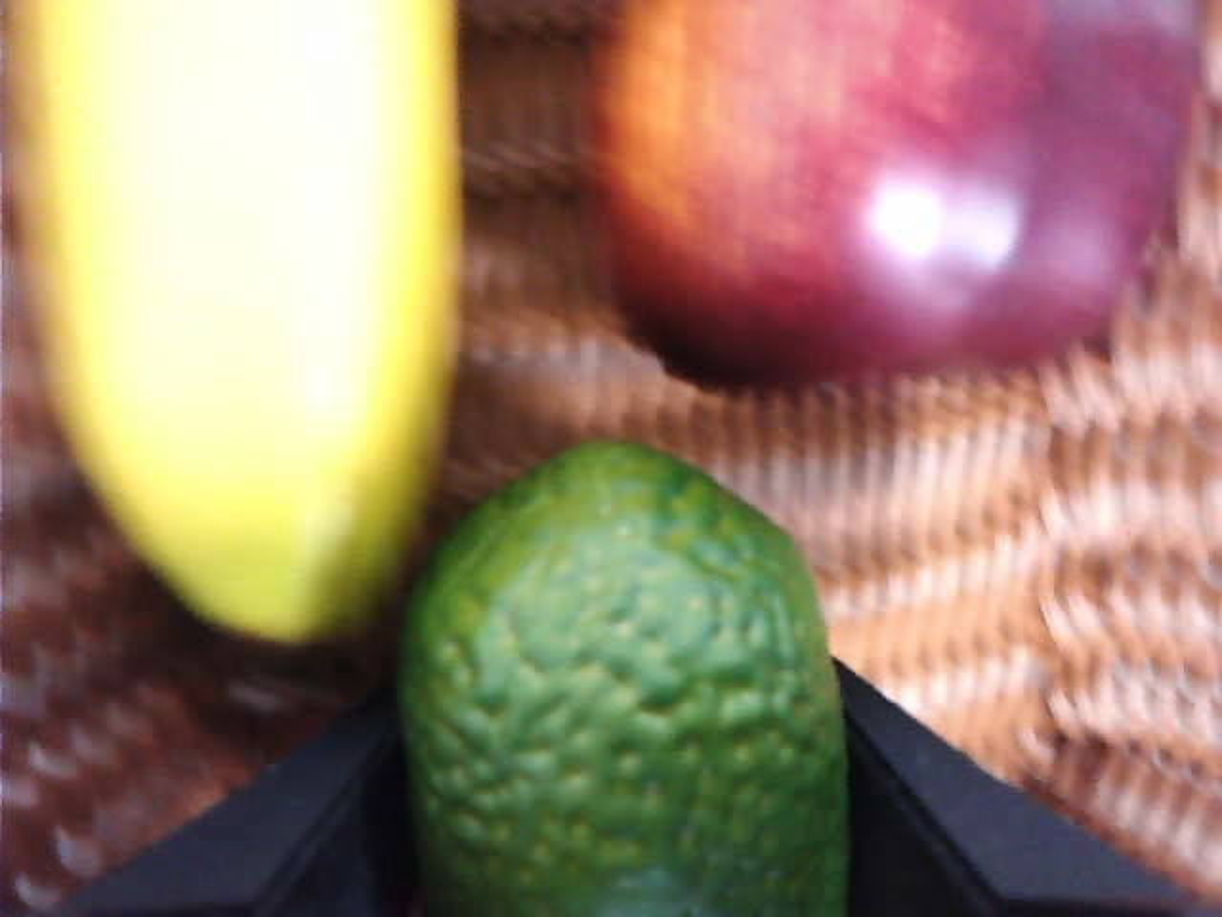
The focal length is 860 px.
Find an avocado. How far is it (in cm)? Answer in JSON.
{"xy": [621, 726], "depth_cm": 7.5}
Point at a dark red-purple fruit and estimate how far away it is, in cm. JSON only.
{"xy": [898, 191], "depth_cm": 8.1}
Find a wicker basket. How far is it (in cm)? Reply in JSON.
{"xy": [955, 554], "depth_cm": 14.9}
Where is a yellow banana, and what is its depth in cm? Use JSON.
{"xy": [251, 287], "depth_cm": 8.6}
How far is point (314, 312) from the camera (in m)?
0.087
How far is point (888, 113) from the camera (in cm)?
7.8
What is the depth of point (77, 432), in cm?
8.9
